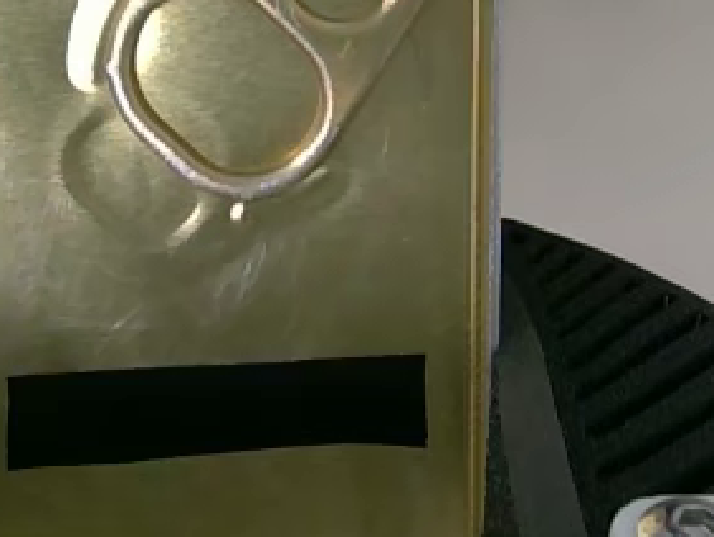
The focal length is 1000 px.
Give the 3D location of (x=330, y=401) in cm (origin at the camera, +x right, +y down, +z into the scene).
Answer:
(-0.3, 1.3, 9.7)

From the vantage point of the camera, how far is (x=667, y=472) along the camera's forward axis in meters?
0.080

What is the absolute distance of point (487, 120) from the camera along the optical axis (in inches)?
3.72

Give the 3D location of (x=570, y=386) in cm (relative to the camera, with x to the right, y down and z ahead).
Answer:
(1.9, 1.0, 9.0)

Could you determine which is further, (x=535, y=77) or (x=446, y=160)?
(x=535, y=77)

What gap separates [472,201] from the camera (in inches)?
3.76

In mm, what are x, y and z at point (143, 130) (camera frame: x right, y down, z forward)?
(-20, -13, 91)

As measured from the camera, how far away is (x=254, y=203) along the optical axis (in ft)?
0.305

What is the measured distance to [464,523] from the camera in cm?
10.0

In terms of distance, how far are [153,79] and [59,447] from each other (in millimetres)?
36

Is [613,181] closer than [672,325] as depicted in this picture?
No

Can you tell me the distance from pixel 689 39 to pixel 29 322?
25.2cm

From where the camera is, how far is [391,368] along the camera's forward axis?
0.319 feet

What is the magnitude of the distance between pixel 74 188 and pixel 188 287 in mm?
14

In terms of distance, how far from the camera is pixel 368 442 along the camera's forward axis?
9.8 centimetres

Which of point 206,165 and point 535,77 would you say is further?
point 535,77

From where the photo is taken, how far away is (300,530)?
0.099m

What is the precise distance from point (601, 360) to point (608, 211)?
0.202 meters

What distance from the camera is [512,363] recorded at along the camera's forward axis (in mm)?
92

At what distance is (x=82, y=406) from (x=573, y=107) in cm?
22.2
